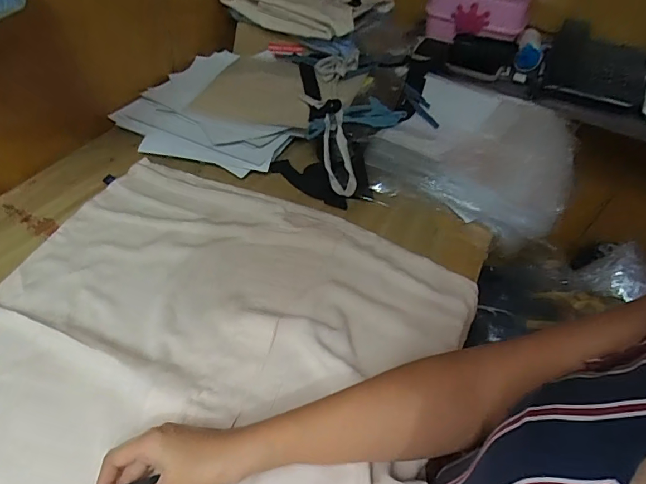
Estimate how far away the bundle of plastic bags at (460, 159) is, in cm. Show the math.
Edges: (370, 138), (558, 217)
Actual size ~ 31.8 cm
Size in pixels = sqrt((558 - 370)**2 + (217 - 138)**2) = 204 px
Focal length ~ 440 px
Distance from the camera = focal length * actual size / size in pixels = 440 * 31.8 / 204 = 68.6 cm
